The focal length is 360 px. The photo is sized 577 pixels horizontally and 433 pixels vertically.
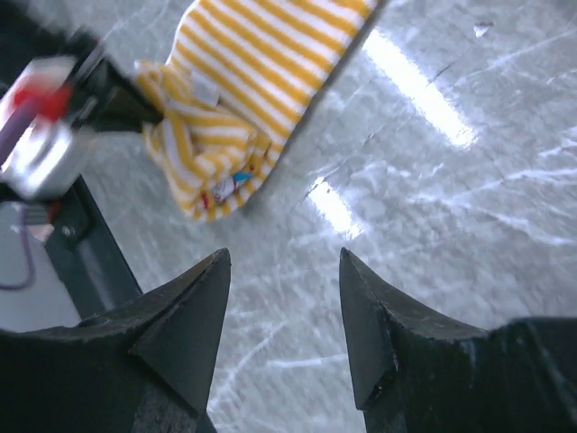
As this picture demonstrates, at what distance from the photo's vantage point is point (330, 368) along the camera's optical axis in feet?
1.002

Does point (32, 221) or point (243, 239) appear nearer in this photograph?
point (243, 239)

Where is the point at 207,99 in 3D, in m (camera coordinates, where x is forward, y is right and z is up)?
(0.335, -0.083, 0.109)

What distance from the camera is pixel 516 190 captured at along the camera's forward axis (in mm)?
237

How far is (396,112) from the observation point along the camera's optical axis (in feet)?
0.895

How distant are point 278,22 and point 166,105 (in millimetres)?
126

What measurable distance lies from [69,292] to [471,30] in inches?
21.28

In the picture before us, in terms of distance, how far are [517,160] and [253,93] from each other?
21.7 cm

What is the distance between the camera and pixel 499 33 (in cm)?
23.9

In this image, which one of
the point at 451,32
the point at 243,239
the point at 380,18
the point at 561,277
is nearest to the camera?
the point at 561,277

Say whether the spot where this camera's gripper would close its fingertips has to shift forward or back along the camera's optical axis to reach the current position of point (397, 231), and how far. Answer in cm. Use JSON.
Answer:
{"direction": "forward", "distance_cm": 12.6}

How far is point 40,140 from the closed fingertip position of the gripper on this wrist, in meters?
0.147

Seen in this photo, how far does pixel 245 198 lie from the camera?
320mm

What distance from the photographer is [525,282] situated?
9.31 inches

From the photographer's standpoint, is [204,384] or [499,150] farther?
[499,150]

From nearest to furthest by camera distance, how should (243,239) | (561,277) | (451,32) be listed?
(561,277) → (451,32) → (243,239)

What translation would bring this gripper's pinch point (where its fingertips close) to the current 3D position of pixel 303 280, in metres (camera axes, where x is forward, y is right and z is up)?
(0.165, 0.012, -0.040)

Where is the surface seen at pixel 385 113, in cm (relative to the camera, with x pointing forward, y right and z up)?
(27.7, 7.0, 7.9)

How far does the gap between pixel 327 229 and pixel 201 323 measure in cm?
20.6

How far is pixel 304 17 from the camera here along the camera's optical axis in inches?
11.71

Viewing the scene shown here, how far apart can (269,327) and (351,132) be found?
0.192 meters

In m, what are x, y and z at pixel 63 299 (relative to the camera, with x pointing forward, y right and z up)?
(0.483, -0.320, -0.116)

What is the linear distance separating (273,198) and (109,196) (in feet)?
0.786

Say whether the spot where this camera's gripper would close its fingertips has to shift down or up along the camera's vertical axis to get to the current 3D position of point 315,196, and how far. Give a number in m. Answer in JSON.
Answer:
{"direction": "up", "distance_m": 0.034}

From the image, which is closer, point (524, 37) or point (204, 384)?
point (204, 384)

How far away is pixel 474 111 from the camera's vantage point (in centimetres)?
24.7

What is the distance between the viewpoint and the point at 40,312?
1.687ft
